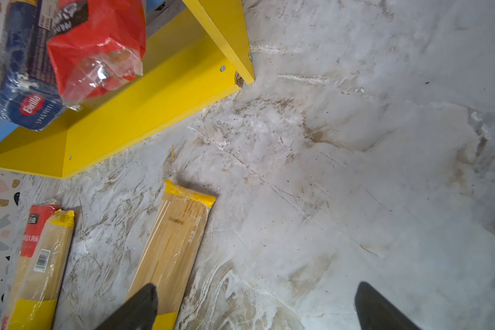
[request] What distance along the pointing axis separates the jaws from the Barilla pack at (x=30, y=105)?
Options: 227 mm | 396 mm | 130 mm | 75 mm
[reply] 130 mm
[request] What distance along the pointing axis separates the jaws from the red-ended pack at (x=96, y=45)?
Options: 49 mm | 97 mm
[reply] 97 mm
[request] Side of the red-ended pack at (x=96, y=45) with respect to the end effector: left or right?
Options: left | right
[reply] left
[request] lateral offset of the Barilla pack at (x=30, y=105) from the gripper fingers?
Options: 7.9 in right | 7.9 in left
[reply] 7.9 in left
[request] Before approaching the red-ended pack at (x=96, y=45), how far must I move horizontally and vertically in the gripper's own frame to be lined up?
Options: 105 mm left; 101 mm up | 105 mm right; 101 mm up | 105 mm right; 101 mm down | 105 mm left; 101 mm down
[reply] 105 mm left; 101 mm up
